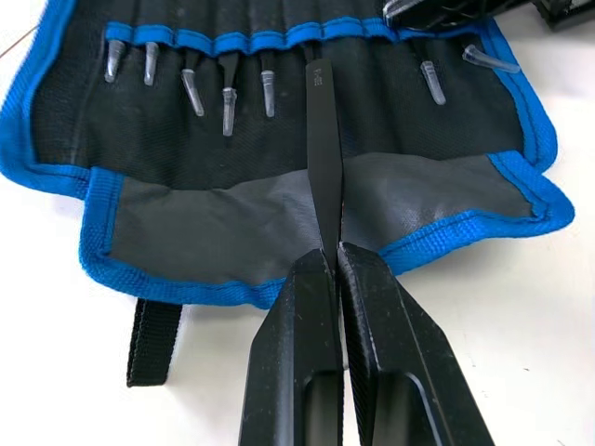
Question: What's the camera's distance to the dark tweezers, in centimeters? Round it. Digits only.
Answer: 6

Question: How much does the black strap @ (155, 318) measure along its longest side, in centimeters? Round it. Digits only.
Answer: 3

Question: Need depth of the black strap @ (155, 318) from the camera. Use centimeters. Round it. Digits only.
Answer: 12

Question: Quick one: depth of the tool roll, in centimeters? Round it. Digits only.
Answer: 14

